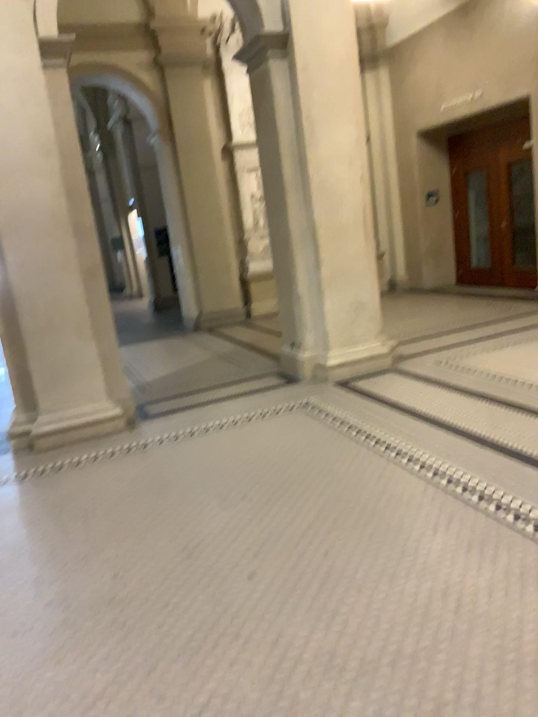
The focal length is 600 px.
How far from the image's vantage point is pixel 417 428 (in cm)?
422

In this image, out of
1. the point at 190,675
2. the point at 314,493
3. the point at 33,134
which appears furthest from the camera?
the point at 33,134

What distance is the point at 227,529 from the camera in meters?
3.12

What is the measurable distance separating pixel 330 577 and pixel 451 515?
0.77 metres

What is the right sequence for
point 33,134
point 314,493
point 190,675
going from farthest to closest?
point 33,134, point 314,493, point 190,675

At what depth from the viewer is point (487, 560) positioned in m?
2.56

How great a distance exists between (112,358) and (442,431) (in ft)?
8.80

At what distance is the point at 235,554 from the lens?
2861 millimetres

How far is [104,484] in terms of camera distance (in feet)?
12.9

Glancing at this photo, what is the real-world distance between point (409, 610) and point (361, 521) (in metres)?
0.73

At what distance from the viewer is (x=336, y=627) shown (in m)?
2.26

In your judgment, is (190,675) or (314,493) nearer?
(190,675)

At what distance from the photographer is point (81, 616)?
8.38 ft

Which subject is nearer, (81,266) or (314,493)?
(314,493)

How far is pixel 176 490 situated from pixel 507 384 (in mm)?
2852

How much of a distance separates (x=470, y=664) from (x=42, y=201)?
416 centimetres

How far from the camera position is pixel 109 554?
3.03m

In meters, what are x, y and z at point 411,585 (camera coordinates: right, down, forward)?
(0.59, 0.97, 2.46)

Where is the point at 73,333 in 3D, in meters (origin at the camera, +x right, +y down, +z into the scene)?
(-1.58, -0.14, 4.84)

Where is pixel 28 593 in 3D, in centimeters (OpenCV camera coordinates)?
(-112, 114, 280)

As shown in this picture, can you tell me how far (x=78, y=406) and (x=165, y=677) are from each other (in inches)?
121

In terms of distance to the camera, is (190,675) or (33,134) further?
(33,134)

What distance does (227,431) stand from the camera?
15.3 feet
